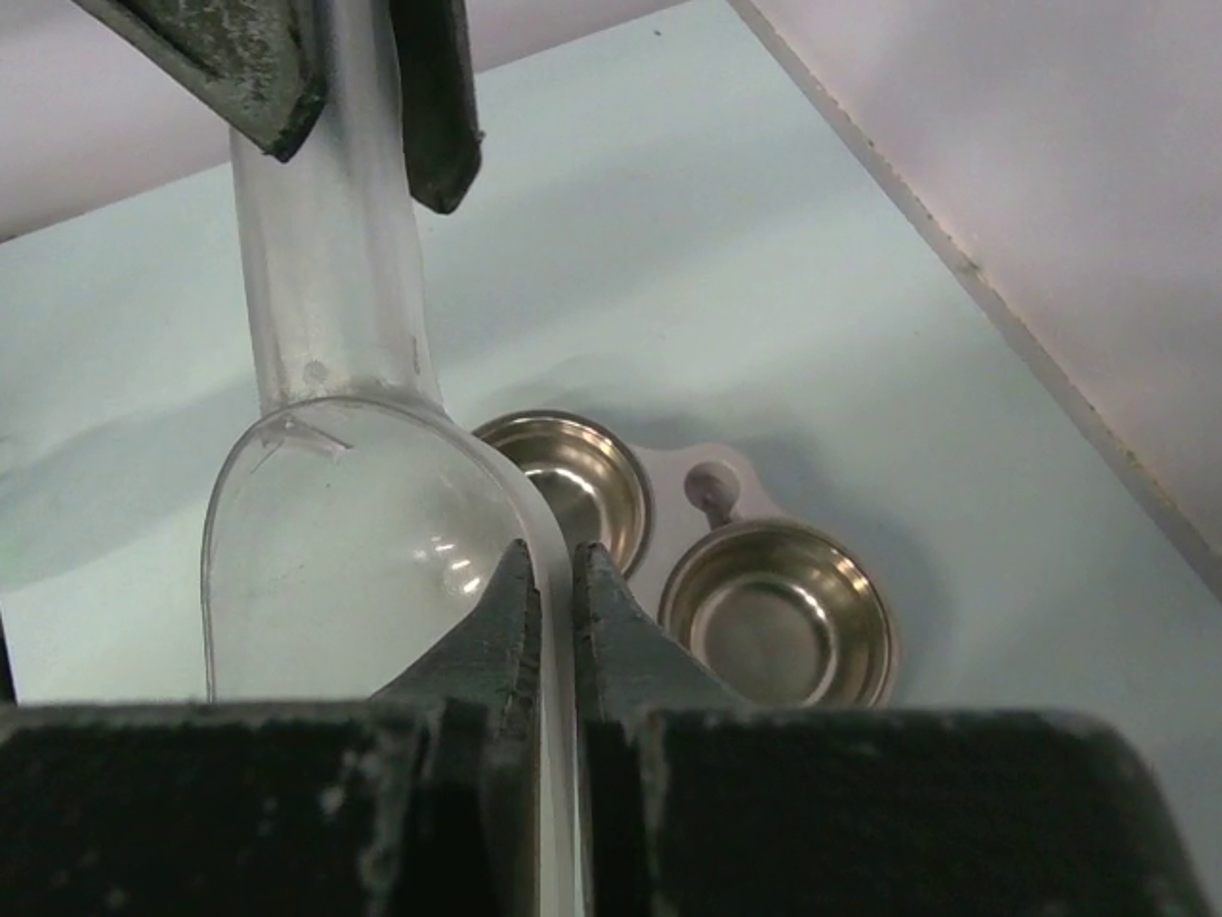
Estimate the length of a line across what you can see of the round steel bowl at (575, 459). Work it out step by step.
True span ≈ 11.1 cm
Opposite edges: (527, 411), (640, 550)
Span in pixels = √((640 − 527)² + (550 − 411)²) = 179 px
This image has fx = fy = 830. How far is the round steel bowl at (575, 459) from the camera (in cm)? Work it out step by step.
Distance = focal length × true span / span in pixels = 830 × 11.1 / 179 = 51.5 cm
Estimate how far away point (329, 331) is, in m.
0.133
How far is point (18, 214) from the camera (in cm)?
68.8
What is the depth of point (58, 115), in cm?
63.1
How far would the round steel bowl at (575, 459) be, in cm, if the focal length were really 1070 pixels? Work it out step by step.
Distance = focal length × true span / span in pixels = 1070 × 11.1 / 179 = 66.4 cm
